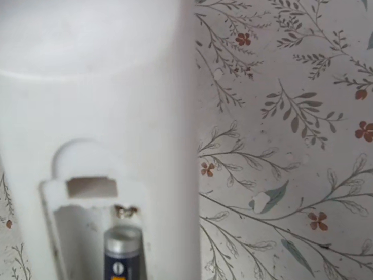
Depth order question: does point (248,257) come after the remote control near (86,95) going away from the camera? Return JSON.

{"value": true}

Need the closer of point (244,112) and the battery near (120,274) to the camera. Return JSON.

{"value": "battery near (120,274)"}

Is point (154,244) at less than 5 cm from the camera? Return JSON.

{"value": false}

does point (35,86) sit further than 10 cm away from the lens
Return JSON.

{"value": false}

So how far is point (5,82) from point (154,244) in cm? Return JSON.

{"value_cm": 4.8}

Give me the range from the camera to point (110,67). I need it in cm. Return JSON.

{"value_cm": 6.5}

Is the camera closer to point (364,72) than to point (5,82)? Return JSON.

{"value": false}

How far from the battery near (120,274) is the remote control near (86,95) in cm? Return JSON.

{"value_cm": 4.3}

